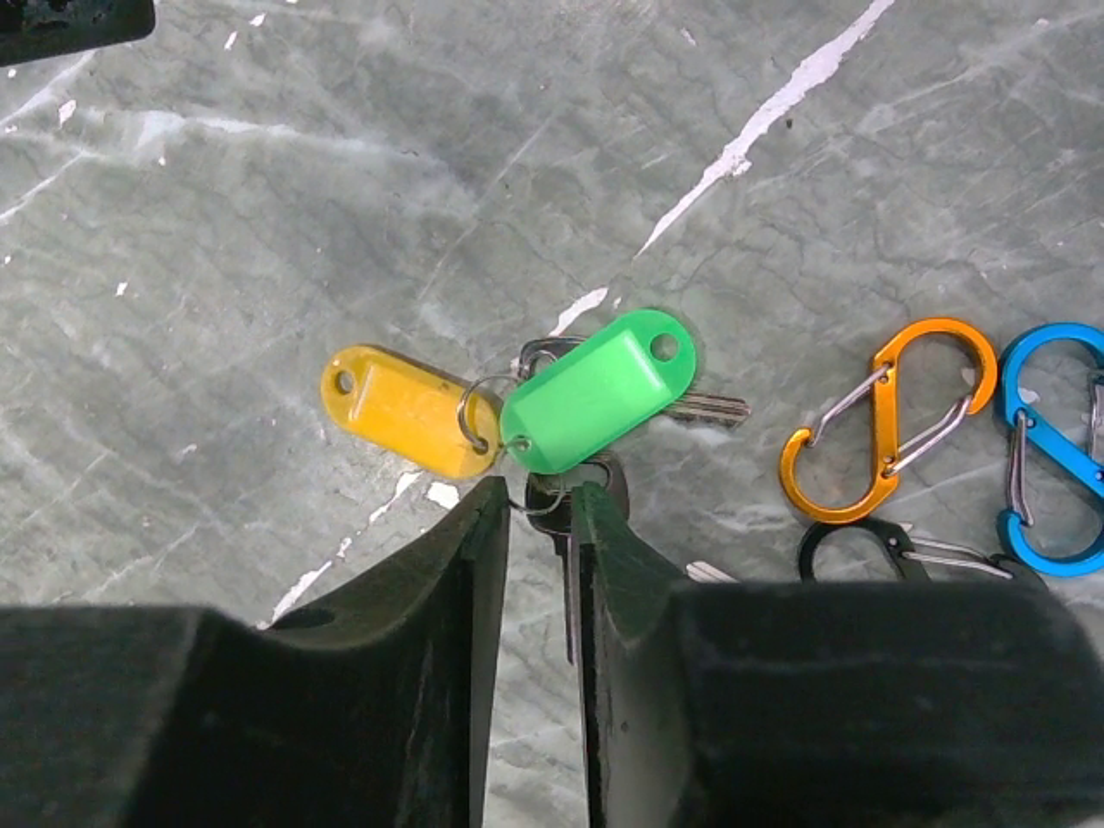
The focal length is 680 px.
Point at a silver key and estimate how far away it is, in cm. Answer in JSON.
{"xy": [715, 409], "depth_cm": 15.2}
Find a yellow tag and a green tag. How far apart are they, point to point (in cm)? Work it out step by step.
Yellow tag: at (385, 397), depth ≈ 16.5 cm
Green tag: at (639, 363), depth ≈ 15.0 cm
Difference in the image plane ≈ 6.0 cm
Depth difference = 16.5 - 15.0 = 1.5 cm
Total distance = √(difference in the image plane² + depth difference²) = √(6.0² + 1.5²) = 6.2 cm
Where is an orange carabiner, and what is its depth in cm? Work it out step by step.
Pixel: (890, 457)
Opposite edges: (796, 506), (980, 332)
Span in pixels = √((980 - 796)² + (506 - 332)²) = 253 px
True span ≈ 5.1 cm
Distance = focal length · true span / span in pixels = 680 · 5.1 / 253 = 13.7 cm
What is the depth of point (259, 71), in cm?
16.7
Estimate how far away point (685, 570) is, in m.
0.157
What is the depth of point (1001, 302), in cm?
13.9
